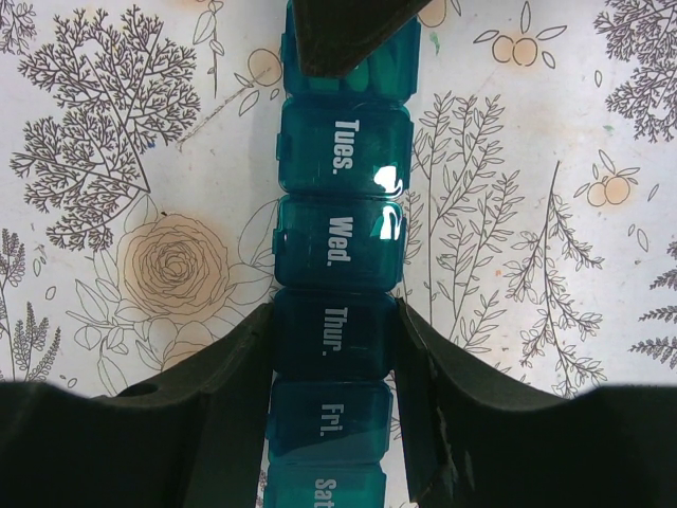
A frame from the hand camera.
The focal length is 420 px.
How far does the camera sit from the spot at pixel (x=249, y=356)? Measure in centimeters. Approx. 10.0 cm
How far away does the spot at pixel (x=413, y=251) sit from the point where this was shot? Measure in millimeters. Approx. 152 mm
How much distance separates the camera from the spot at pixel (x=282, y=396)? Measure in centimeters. Approx. 13.0 cm
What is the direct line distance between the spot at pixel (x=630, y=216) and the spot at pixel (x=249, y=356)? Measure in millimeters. Approx. 147 mm
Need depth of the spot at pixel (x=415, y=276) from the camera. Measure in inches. Approx. 6.0 in
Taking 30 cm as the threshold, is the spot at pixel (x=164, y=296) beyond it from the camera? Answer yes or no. No
